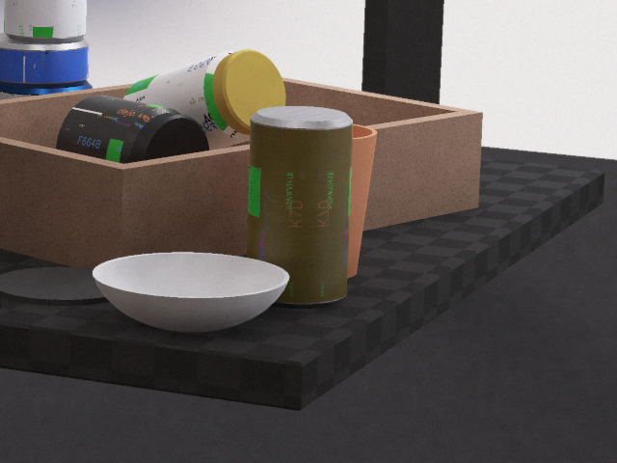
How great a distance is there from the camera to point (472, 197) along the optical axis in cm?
191.7

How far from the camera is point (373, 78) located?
4995mm

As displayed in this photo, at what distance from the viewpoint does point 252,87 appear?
185.8 centimetres

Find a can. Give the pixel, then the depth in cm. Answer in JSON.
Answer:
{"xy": [301, 201], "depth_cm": 156.9}

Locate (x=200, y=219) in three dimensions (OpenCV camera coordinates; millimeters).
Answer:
(-74, -8, 1696)

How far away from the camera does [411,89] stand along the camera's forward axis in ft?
16.89

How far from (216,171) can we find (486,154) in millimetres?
4580

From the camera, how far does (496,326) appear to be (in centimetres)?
453.9

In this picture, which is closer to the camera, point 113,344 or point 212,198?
point 113,344

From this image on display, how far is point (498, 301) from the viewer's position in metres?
4.73

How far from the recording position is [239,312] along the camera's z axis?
4.923 ft

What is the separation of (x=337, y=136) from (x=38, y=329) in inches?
8.89

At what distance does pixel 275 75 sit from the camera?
1876 millimetres

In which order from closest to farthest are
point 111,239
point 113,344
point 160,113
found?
1. point 113,344
2. point 111,239
3. point 160,113

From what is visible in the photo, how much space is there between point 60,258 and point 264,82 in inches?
10.25

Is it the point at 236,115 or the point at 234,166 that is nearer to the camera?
the point at 234,166

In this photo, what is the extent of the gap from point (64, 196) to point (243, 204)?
0.13 meters

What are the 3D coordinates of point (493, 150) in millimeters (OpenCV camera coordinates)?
(470, -205, 6305)
